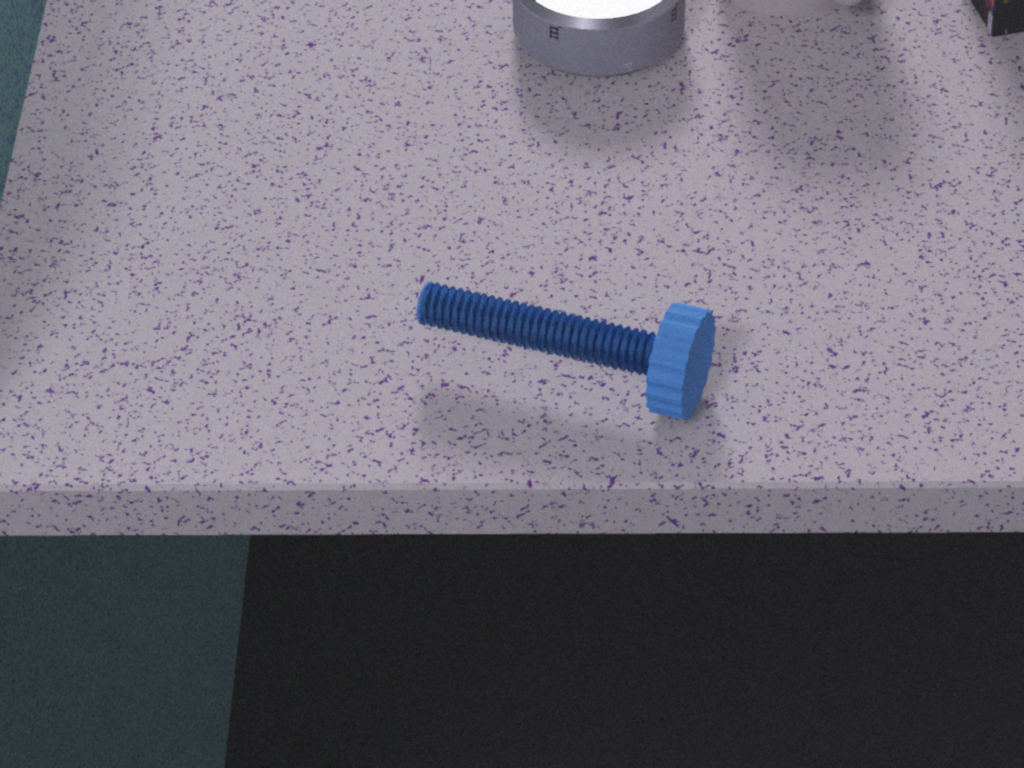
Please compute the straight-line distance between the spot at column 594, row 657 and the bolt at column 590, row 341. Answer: 1.08 m
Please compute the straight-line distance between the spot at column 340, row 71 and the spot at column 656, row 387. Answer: 0.30 m
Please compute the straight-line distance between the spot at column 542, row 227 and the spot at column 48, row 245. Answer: 0.23 m
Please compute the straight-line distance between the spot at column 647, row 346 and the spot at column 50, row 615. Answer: 0.41 m
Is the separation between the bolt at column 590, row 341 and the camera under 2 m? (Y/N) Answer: Y
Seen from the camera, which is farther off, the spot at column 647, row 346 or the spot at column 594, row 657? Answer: the spot at column 594, row 657
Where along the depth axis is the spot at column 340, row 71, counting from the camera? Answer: 1.48 m
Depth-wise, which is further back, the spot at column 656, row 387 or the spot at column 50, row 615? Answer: the spot at column 50, row 615
